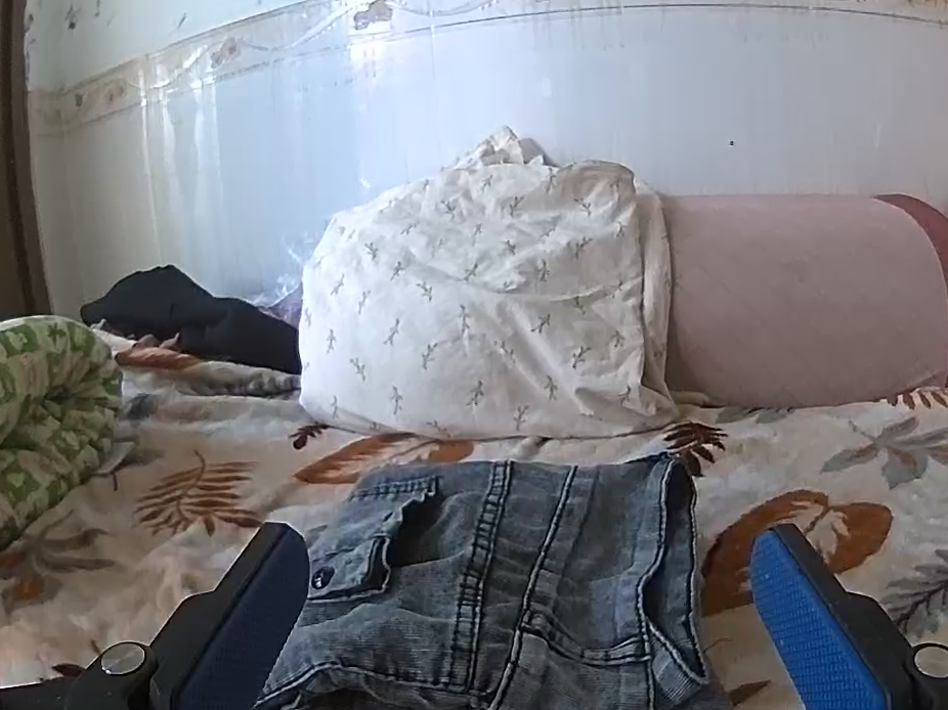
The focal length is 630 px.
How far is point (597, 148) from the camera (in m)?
0.881
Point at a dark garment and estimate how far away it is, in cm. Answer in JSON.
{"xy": [507, 610], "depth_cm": 26.8}
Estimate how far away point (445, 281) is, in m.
0.604
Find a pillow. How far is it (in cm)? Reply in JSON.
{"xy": [496, 296], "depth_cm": 58.3}
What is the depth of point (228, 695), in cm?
7.6
